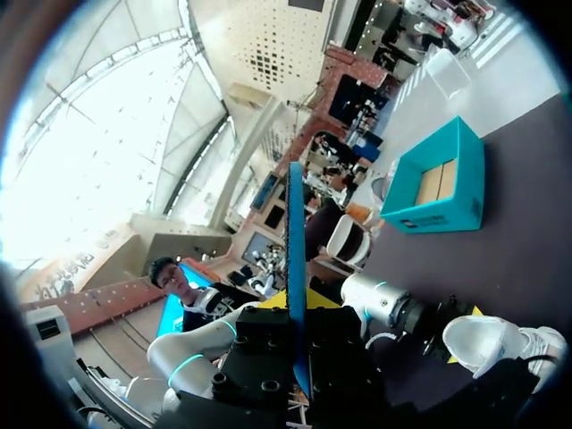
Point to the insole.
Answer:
(296,259)

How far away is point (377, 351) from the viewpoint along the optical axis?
1.424 feet

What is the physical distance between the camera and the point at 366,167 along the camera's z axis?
4442 mm

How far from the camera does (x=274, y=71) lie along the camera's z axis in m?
5.35

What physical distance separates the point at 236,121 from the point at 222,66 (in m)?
2.76

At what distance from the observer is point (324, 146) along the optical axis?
4.47 meters

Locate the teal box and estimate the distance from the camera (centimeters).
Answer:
(438, 189), 54.0 centimeters

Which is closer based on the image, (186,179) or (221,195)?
(186,179)

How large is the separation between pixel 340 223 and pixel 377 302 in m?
1.38

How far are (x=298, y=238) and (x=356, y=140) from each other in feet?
16.02

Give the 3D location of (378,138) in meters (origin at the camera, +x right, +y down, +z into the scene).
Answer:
(2.013, -2.074, 4.163)

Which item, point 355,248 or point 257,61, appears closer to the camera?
point 355,248

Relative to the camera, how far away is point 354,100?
5355 millimetres

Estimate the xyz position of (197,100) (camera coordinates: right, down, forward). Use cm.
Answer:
(-383.7, -447.8, 525.5)

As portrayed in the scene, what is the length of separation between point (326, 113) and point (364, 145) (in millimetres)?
2685

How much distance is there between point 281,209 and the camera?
24.085 feet

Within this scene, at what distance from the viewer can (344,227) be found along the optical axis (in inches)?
68.66

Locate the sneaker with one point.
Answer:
(501, 343)

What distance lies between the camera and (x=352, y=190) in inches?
194.29

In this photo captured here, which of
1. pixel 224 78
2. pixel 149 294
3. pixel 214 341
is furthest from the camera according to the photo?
pixel 224 78
